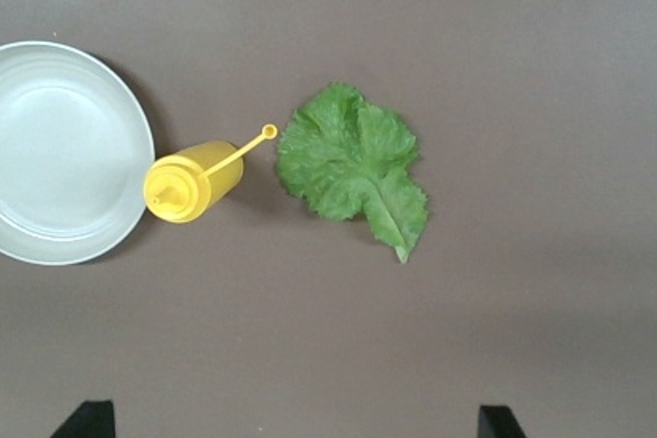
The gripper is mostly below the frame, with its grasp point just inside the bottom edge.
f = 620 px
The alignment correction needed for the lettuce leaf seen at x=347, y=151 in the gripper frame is 2 centimetres to the right and 5 centimetres up.
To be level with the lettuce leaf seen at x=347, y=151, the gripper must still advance 39 centimetres.
